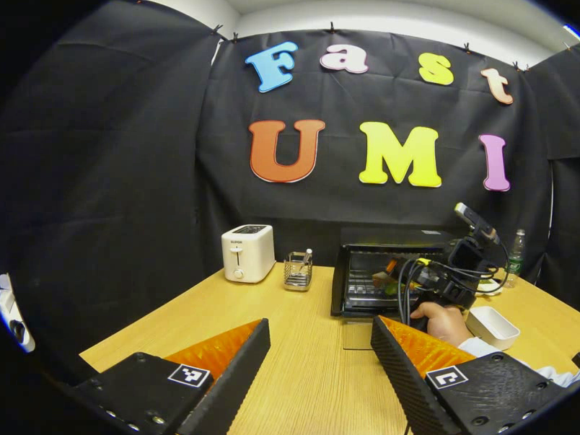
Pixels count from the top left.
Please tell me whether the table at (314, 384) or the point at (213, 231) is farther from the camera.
That would be the point at (213, 231).
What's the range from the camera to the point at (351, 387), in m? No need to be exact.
It's about 0.25 m away.
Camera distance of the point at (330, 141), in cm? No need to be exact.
The depth is 89 cm.
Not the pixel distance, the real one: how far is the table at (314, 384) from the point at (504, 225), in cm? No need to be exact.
Around 106 cm, point to point.
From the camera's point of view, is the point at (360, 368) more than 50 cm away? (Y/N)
N
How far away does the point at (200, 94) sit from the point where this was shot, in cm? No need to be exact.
I'd say 85 cm.
